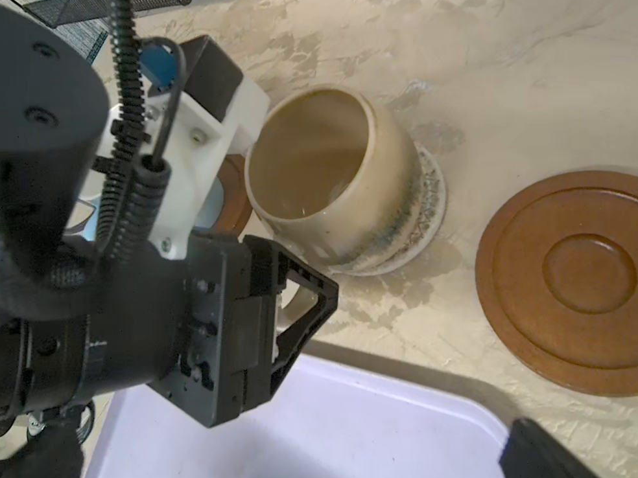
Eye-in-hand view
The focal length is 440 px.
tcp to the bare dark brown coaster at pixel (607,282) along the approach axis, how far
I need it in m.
0.118

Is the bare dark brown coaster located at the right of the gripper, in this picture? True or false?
True

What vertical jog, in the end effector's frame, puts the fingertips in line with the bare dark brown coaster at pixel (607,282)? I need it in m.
down 0.047

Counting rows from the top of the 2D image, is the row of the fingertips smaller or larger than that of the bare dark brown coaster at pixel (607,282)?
Larger

